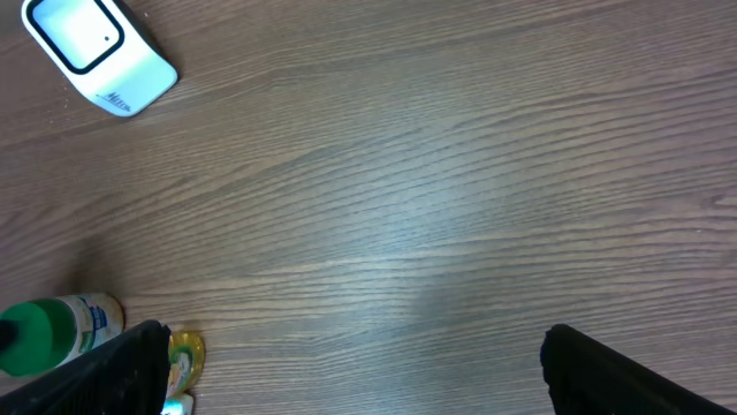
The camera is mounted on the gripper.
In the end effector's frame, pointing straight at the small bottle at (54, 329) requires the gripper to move down.
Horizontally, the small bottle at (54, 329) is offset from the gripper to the left.
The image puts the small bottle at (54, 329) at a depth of 34 cm.
